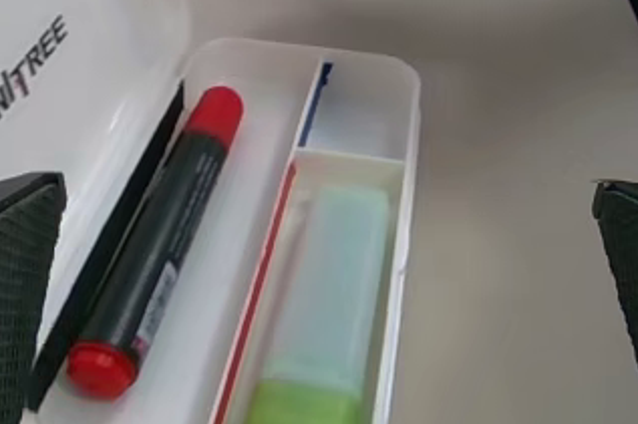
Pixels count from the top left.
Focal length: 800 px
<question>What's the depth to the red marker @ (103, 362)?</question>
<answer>About 19.5 cm</answer>
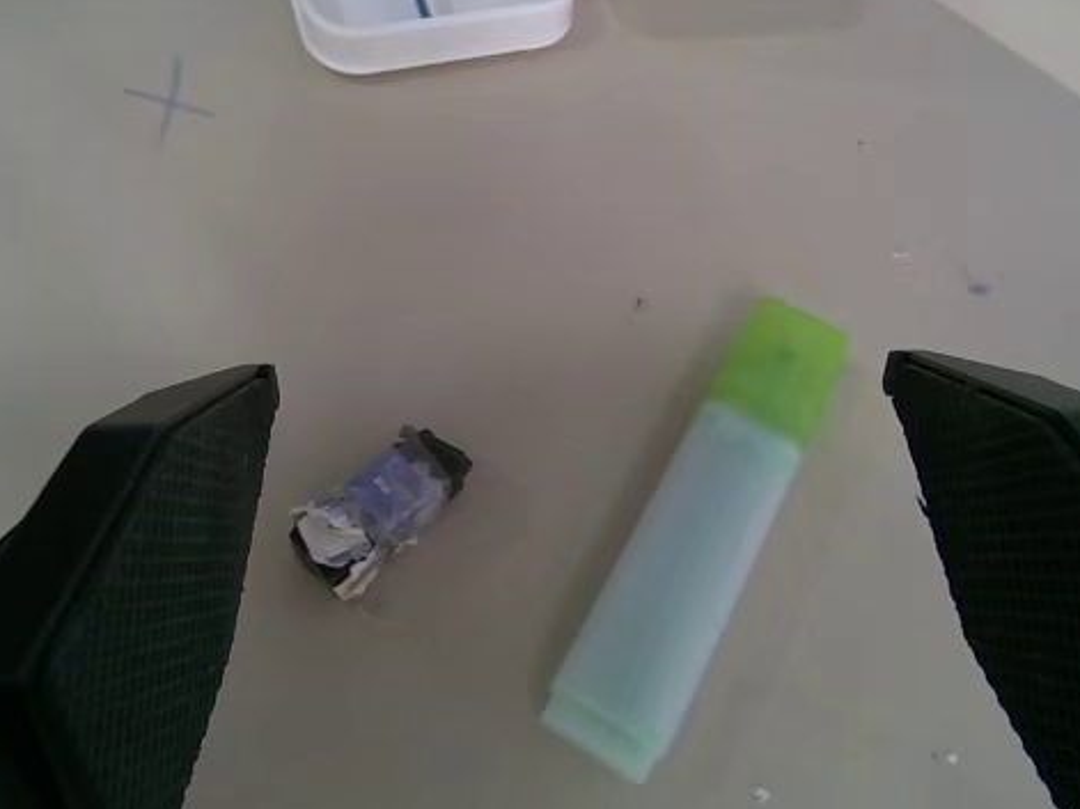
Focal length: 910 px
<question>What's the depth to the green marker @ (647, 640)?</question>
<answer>About 19.1 cm</answer>
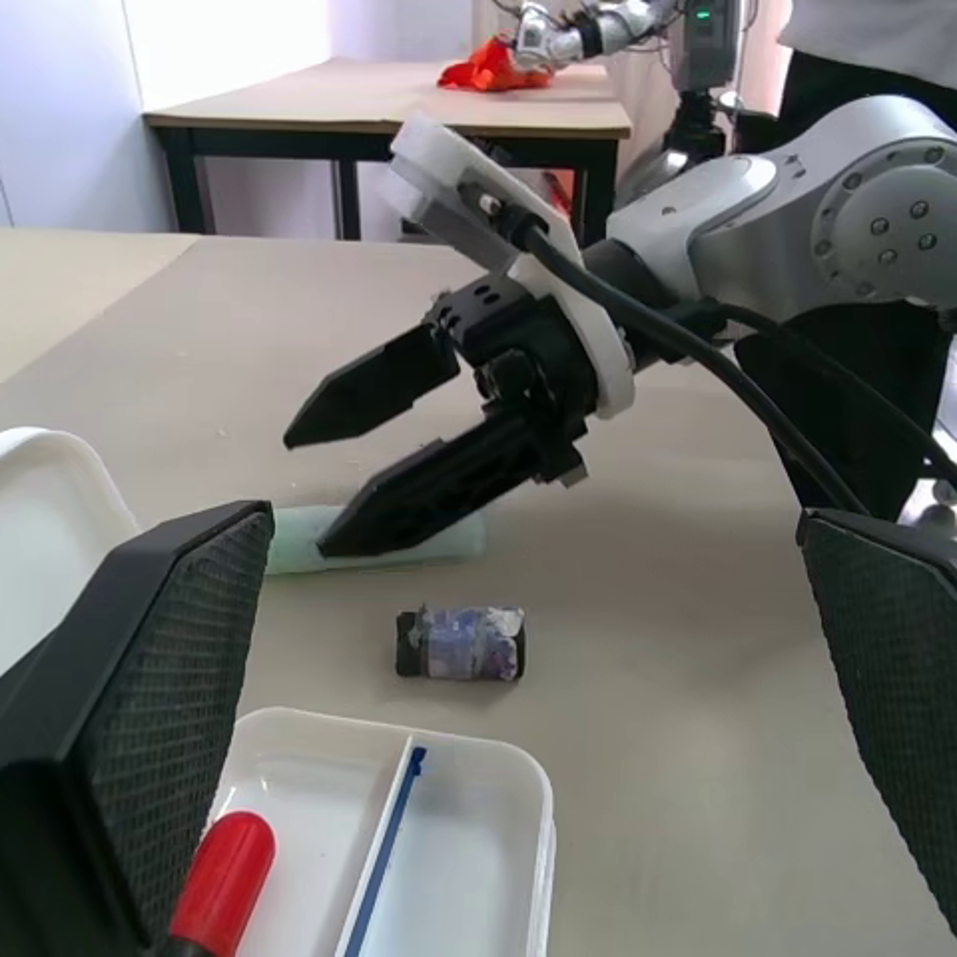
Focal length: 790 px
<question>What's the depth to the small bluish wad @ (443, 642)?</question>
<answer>About 24.6 cm</answer>
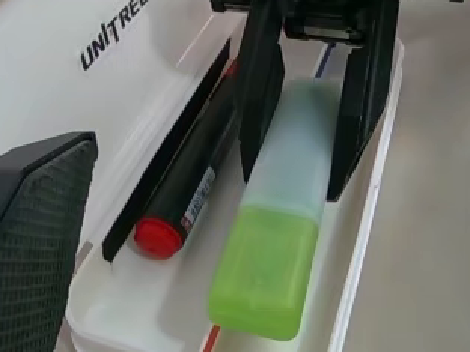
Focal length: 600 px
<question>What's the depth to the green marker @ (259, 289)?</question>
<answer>About 16.5 cm</answer>
